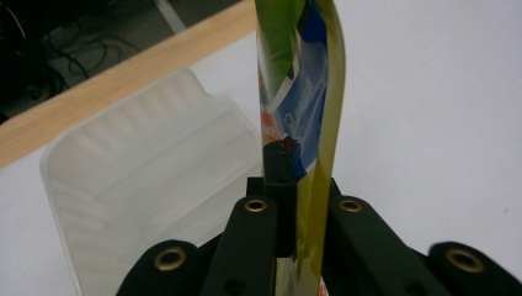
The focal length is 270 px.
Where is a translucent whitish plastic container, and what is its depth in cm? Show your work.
Location: (147, 169)
Edge pixels: (59, 230), (249, 122)
Apparent span = √((249 − 59)² + (230 − 122)²) = 219 px
Physical span ≈ 18.4 cm
Depth = focal length × physical span / apparent span = 270 × 18.4 / 219 = 22.7 cm
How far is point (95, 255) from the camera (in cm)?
16.5
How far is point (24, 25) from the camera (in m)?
1.368
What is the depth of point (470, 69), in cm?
28.9
